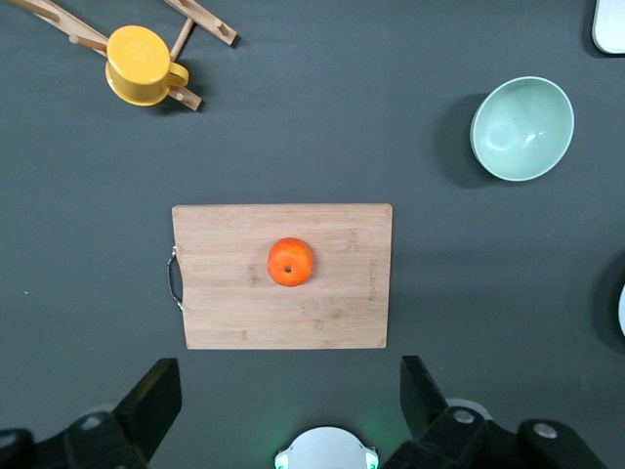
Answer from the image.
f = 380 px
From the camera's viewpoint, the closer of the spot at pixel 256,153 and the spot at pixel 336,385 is the spot at pixel 256,153.
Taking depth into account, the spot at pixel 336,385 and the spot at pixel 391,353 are 0.111 m apart.
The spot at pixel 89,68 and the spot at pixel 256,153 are 0.261 m apart.
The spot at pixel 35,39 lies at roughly 0.522 m from the camera.
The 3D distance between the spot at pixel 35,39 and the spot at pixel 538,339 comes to 0.892 m.
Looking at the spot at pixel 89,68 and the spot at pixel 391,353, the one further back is the spot at pixel 391,353.
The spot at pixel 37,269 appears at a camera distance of 0.601 m.
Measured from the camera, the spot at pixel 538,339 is 0.634 m away.
